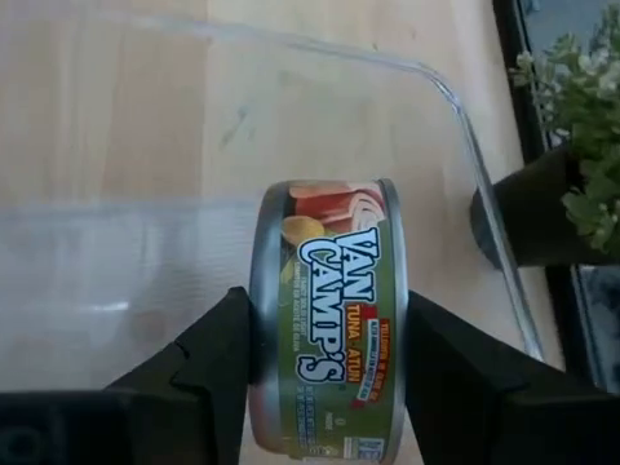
Need the camera-distance difference: the surface at [305, 401] minus the surface at [203, 407].
38 millimeters farther.
Based on this photo, what's the distance between the surface at [203, 407] and the tuna can at [335, 337]?
Best guess: 41 millimeters.
Estimate the camera's range to the tuna can at [335, 337].
Roughly 91 millimeters from the viewpoint.
Estimate depth: the surface at [408, 70].
Close to 336 millimeters.
